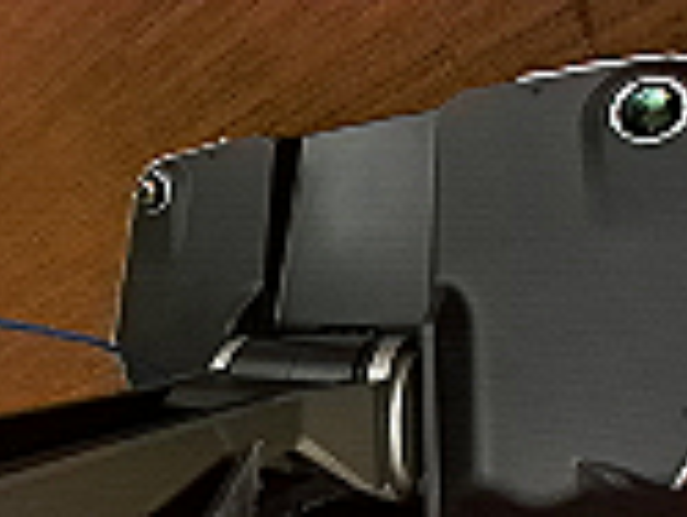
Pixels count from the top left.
how far away is the point at (x=513, y=387) from the camera in this shot
[A] 7.5 inches
[B] 16.1 inches
B
what is distance of the point at (x=272, y=129) to the camera
[A] 25.0 inches
[B] 15.0 inches
[C] 69.8 inches
[D] 41.8 inches
A
Let me know how far beyond the point at (x=634, y=420) the point at (x=57, y=79) sits along the viewing direction.
[A] 27.4 inches
[B] 14.9 inches
A
What's the camera's distance to the point at (x=590, y=398)?
[A] 8.4 inches
[B] 28.5 inches
[C] 15.4 inches
[D] 4.5 inches
C
